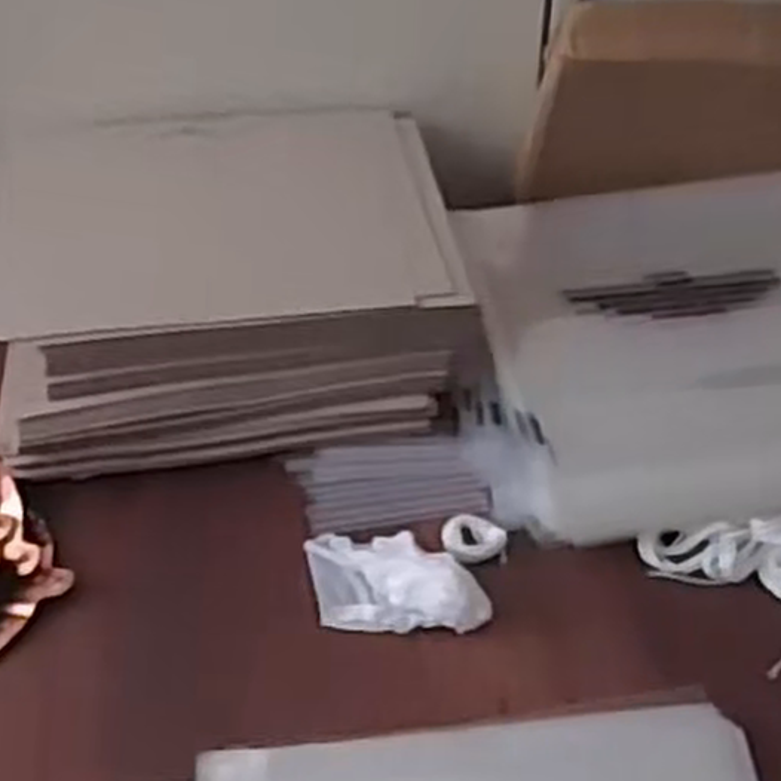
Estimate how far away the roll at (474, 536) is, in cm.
52.7
